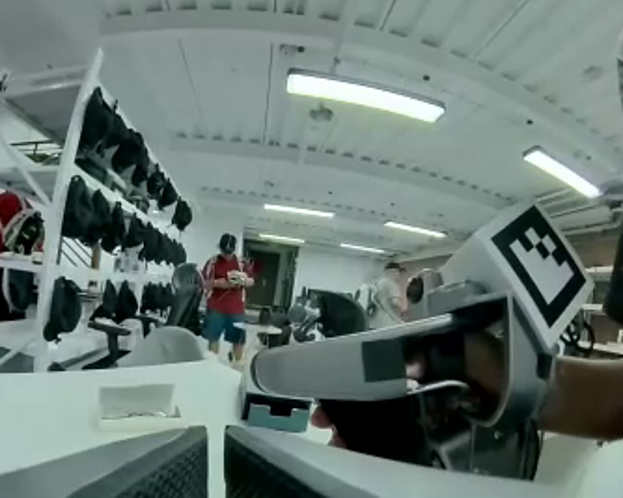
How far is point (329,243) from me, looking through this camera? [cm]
Approx. 519.1 cm.

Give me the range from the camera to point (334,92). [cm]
Approx. 209.8 cm.

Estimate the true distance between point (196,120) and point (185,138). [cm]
Approx. 50.7 cm.

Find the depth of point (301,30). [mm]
Approx. 1738 mm.

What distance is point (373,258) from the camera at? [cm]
Approx. 529.6 cm.

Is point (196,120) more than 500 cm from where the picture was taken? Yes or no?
No.

